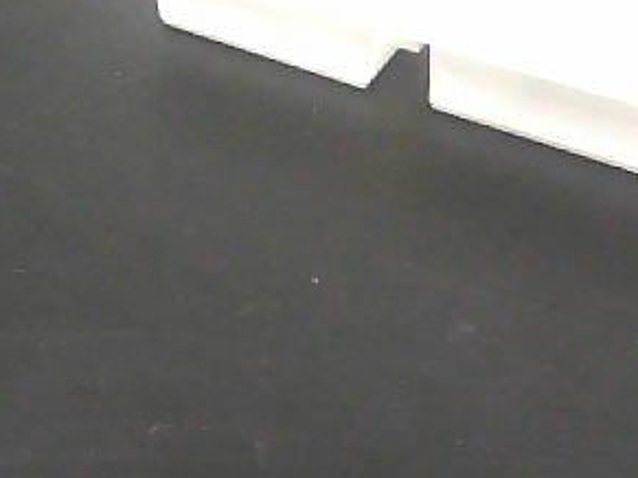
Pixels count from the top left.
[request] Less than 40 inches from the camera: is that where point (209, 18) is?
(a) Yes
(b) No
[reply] a
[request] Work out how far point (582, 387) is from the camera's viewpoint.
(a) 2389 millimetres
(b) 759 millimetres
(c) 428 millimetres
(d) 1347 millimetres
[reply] c
